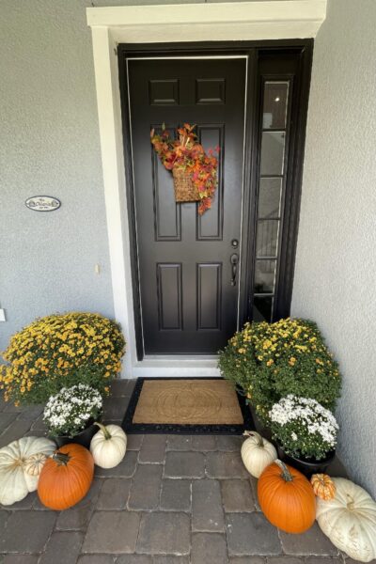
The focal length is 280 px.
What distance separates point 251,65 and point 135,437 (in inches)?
107

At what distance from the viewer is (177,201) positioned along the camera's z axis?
224 cm

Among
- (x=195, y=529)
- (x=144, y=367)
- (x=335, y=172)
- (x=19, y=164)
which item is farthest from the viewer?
(x=144, y=367)

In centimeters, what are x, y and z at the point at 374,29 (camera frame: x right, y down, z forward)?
(89, -120, 133)

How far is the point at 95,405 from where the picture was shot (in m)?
1.72

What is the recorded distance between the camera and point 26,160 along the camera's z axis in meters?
2.02

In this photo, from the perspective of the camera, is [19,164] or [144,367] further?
[144,367]

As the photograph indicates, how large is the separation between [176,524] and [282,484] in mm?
552

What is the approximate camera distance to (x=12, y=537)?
132 centimetres

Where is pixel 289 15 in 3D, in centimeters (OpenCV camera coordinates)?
(63, -167, 174)

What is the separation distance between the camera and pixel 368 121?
1.38m

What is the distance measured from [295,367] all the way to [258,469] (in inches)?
23.5

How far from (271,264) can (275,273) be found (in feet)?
0.27

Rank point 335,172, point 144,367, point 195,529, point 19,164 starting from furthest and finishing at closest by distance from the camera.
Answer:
point 144,367, point 19,164, point 335,172, point 195,529

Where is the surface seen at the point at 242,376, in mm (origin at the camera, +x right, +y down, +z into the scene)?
(350, 611, 1799)

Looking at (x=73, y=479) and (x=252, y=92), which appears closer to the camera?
(x=73, y=479)

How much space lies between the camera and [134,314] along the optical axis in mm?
2436

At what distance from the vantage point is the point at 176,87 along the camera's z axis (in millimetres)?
2088

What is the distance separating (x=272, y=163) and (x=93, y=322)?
182cm

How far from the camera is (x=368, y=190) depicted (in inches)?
55.1

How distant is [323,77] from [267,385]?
6.46 feet

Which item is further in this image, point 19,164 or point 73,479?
point 19,164

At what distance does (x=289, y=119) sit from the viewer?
210 cm
